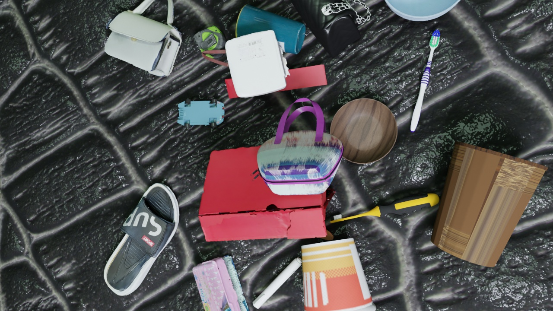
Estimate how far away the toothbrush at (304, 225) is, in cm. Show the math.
Edges: (267, 213), (323, 213)
Real size across the view ≈ 10.7 cm
Apparent size = 323 - 267 = 56 px
Focal length ≈ 400 px
Depth = focal length × real size / apparent size = 400 × 10.7 / 56 = 76.4 cm
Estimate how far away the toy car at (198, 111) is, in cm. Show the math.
Edges: (178, 110), (224, 112)
Real size across the view ≈ 9.8 cm
Apparent size = √((224 - 178)² + (112 - 110)²) = 46 px
Depth = focal length × real size / apparent size = 400 × 9.8 / 46 = 85.2 cm
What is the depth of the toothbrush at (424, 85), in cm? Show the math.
Edges: (437, 29), (411, 132)
Real size across the view ≈ 19.1 cm
Apparent size = √((437 - 411)² + (132 - 29)²) = 106 px
Depth = focal length × real size / apparent size = 400 × 19.1 / 106 = 72.1 cm
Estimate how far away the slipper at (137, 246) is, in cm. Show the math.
Edges: (173, 191), (108, 287)
Real size across the view ≈ 24.6 cm
Apparent size = √((173 - 108)² + (287 - 191)²) = 116 px
Depth = focal length × real size / apparent size = 400 × 24.6 / 116 = 84.8 cm
